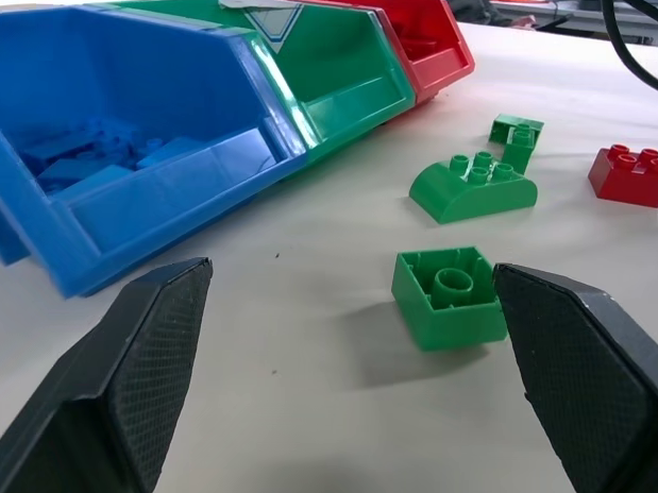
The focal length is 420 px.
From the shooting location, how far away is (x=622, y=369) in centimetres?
6.2

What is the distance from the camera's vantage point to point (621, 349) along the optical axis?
63mm

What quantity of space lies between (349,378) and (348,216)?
97mm

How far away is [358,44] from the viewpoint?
0.275 m

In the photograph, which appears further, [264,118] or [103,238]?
[264,118]

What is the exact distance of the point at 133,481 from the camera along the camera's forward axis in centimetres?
6.3

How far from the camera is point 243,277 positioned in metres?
0.171

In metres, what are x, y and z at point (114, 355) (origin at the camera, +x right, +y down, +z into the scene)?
(-0.031, 0.016, 0.060)

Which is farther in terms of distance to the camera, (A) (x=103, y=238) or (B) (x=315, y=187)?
(B) (x=315, y=187)

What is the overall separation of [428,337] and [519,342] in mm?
43

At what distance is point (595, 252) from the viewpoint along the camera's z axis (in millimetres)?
194

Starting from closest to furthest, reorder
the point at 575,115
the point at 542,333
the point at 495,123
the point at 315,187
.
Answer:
1. the point at 542,333
2. the point at 315,187
3. the point at 495,123
4. the point at 575,115

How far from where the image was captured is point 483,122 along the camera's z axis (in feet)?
1.069

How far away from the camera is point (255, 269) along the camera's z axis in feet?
0.574

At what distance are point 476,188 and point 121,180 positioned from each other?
0.157m

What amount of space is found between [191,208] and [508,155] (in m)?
0.192

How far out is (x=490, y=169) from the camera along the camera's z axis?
0.221m

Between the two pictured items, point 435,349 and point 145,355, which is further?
point 435,349

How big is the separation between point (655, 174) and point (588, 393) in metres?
0.211

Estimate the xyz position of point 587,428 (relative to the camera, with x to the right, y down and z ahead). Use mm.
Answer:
(43, 30, 69)

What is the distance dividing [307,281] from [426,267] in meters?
0.048

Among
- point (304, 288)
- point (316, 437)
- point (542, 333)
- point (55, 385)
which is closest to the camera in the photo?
point (55, 385)

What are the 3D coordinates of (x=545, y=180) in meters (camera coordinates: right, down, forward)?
(0.131, -0.040, 0.252)
